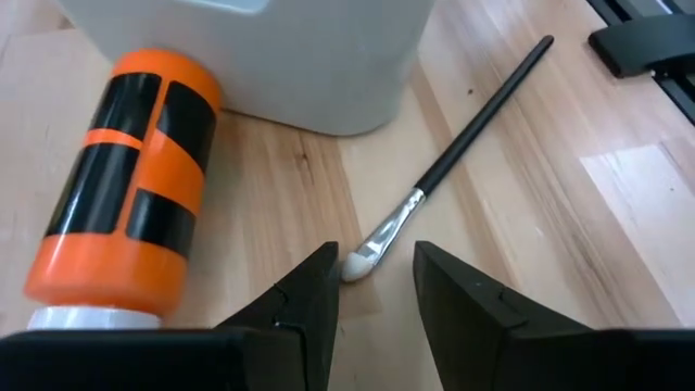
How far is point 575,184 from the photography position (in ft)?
0.419

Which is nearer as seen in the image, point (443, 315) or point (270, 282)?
point (443, 315)

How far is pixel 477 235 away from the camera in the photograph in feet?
0.386

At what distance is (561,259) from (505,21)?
11.8 cm

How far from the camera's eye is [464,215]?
12.1 centimetres

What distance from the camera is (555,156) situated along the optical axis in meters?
0.133

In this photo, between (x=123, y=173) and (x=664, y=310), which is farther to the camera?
(x=664, y=310)

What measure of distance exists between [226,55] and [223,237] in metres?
0.056

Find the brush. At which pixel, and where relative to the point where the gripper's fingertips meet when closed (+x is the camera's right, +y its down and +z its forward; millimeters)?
(456, 158), offset (29, -34, 19)

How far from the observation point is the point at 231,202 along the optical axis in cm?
12.0

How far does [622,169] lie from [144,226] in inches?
6.32

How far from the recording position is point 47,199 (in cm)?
11.9

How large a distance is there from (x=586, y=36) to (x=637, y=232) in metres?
0.101

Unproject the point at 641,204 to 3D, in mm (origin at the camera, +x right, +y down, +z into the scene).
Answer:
(104, 2, 125)

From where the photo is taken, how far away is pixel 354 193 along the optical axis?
123 mm

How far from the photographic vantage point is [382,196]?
12.3 centimetres

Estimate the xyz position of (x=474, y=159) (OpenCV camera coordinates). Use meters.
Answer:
(0.046, -0.015, 0.131)

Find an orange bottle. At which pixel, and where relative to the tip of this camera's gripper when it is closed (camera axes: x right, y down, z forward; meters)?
(119, 196), offset (-0.066, -0.020, -0.025)
